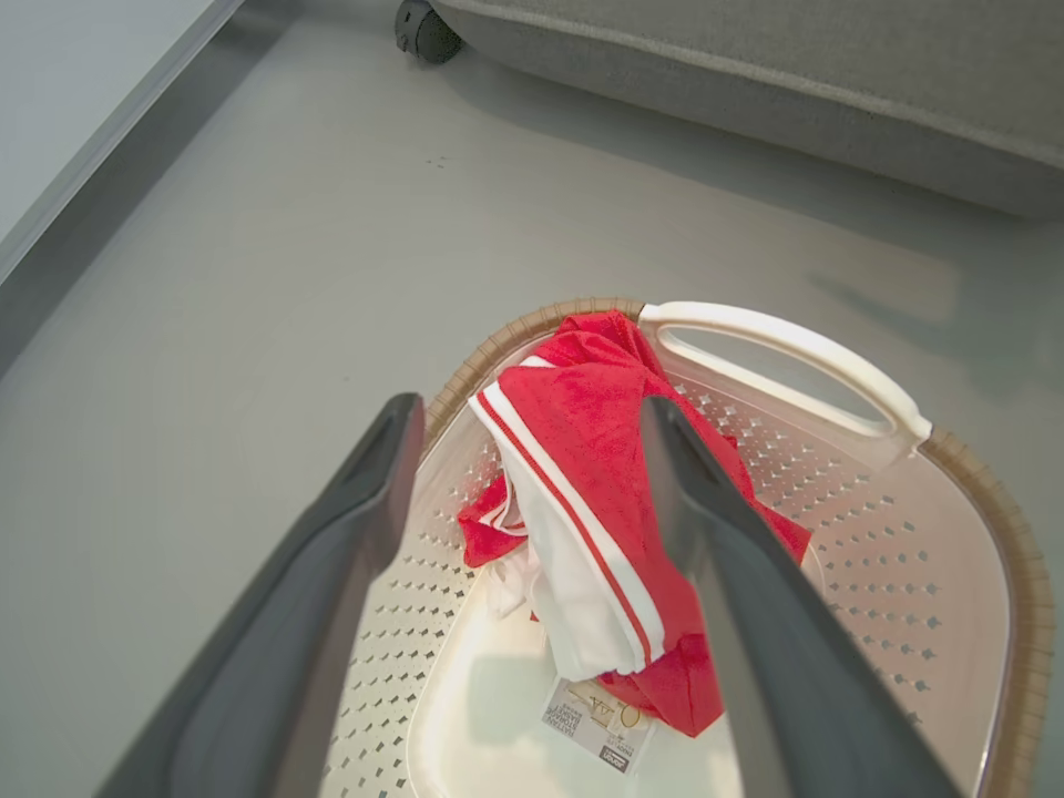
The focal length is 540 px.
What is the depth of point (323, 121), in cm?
50.6
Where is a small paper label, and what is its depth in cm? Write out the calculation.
Pixel: (600, 725)
Endpoints: (551, 693), (641, 748)
Apparent span = sqrt((641 - 551)^2 + (748 - 693)^2) = 105 px
Actual span: about 5.7 cm
Depth = focal length * actual span / apparent span = 540 * 5.7 / 105 = 29.3 cm
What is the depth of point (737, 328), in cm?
20.6
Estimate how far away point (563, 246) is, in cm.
42.0
